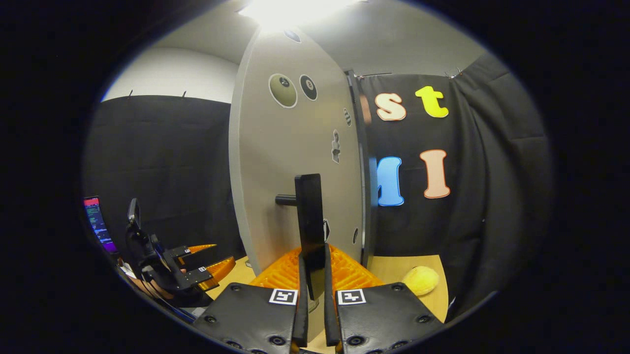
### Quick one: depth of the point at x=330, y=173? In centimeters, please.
The point at x=330, y=173 sits 23.4 centimeters from the camera.

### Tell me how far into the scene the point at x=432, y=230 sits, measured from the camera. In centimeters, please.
Looking through the camera, the point at x=432, y=230 is about 67.5 centimeters away.

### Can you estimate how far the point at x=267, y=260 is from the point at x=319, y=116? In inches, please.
The distance separating the point at x=319, y=116 and the point at x=267, y=260 is roughly 8.8 inches.

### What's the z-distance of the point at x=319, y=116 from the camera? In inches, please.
In camera coordinates, the point at x=319, y=116 has a depth of 8.7 inches.

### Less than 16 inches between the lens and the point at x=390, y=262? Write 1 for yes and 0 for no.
0

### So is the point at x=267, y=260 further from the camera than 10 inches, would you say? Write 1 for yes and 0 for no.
0

